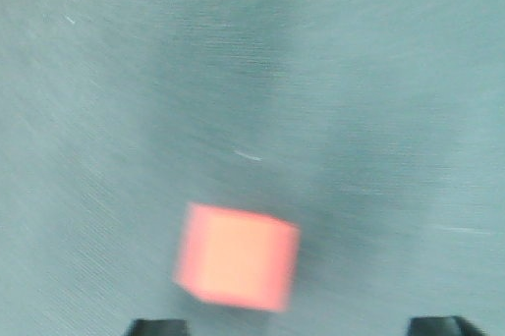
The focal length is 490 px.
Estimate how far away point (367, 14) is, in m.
0.222
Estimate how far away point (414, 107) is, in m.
0.223
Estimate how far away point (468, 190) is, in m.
0.224
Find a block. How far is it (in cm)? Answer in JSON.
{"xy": [237, 255], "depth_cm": 19.5}
